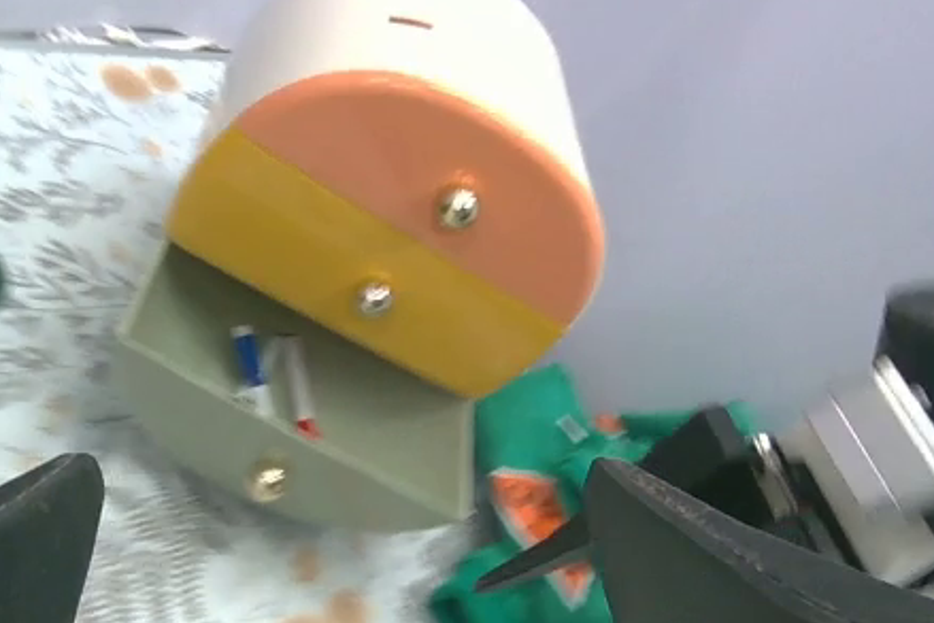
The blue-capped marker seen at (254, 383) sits 37 centimetres from the gripper's fingertips.
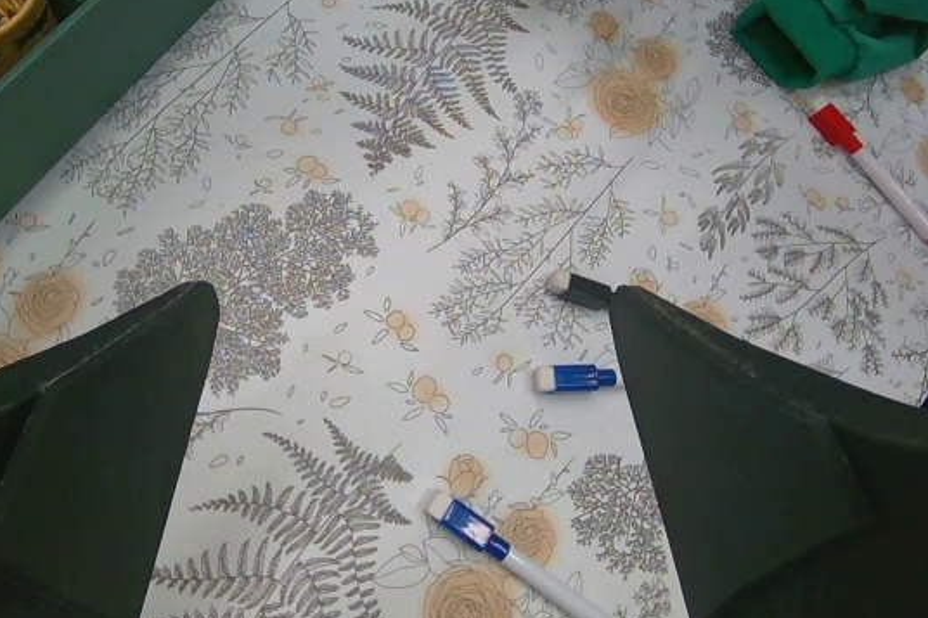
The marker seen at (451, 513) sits 19 centimetres from the gripper's fingertips.
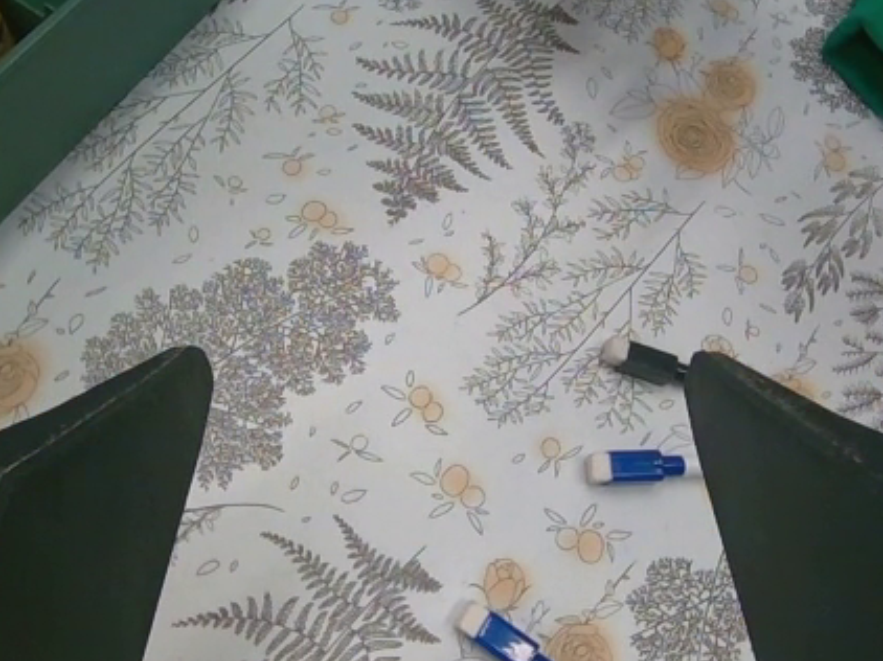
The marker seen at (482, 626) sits 19 centimetres from the gripper's fingertips.
